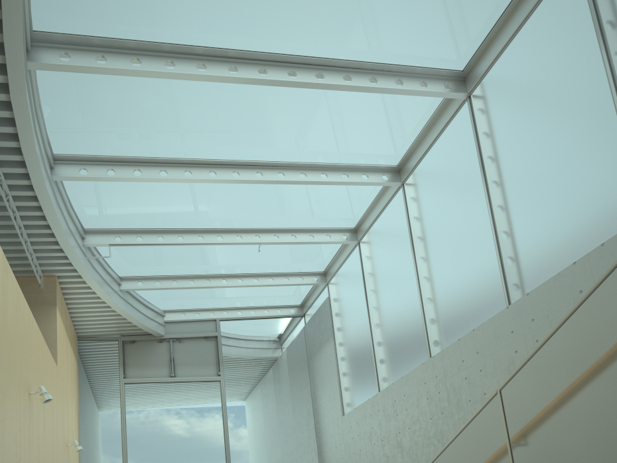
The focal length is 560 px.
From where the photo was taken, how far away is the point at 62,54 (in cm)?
577

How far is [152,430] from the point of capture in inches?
414

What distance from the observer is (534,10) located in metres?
6.10

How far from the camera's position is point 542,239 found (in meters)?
5.48

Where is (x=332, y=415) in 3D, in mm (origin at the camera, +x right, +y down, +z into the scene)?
(468, 3449, 10459)

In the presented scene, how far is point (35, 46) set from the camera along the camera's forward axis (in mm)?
5696

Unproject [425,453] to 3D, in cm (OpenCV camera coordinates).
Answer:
(156, 283, 697)

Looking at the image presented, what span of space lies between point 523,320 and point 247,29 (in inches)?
148

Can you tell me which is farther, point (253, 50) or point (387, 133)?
point (387, 133)

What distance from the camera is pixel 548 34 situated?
5845mm

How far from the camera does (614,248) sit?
459cm

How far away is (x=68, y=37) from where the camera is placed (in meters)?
5.74

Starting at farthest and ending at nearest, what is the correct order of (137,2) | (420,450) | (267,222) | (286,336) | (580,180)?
1. (286,336)
2. (267,222)
3. (420,450)
4. (137,2)
5. (580,180)

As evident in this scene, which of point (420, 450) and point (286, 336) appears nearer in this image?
point (420, 450)

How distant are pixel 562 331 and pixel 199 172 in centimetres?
556

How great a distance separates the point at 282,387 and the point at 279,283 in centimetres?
236

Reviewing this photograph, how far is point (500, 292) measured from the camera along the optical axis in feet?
19.6

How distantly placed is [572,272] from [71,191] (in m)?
6.01

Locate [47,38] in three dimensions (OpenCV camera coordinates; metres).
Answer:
(-2.28, -1.60, 5.70)

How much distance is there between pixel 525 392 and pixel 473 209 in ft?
12.5

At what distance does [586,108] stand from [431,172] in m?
2.60

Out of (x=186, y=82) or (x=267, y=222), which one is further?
(x=267, y=222)

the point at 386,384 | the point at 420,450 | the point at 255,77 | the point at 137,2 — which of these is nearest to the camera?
the point at 137,2
